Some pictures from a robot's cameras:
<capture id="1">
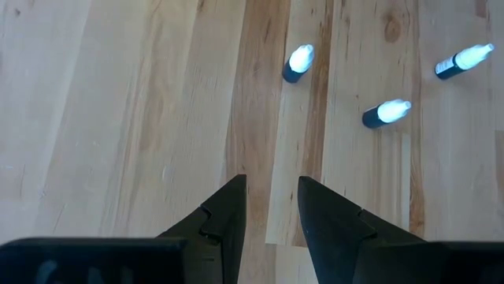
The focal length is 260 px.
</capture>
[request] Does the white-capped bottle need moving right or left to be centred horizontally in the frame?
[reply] left
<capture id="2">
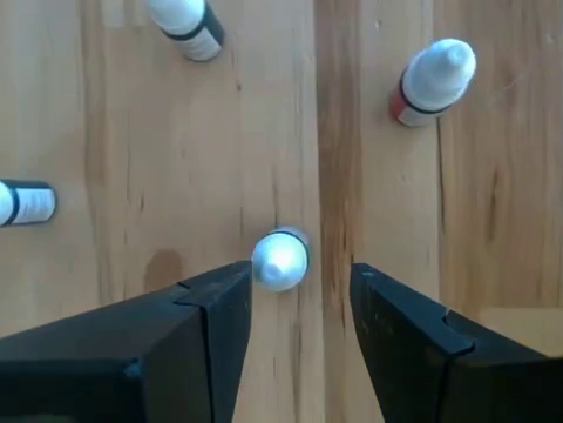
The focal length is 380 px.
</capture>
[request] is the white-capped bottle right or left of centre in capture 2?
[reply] left
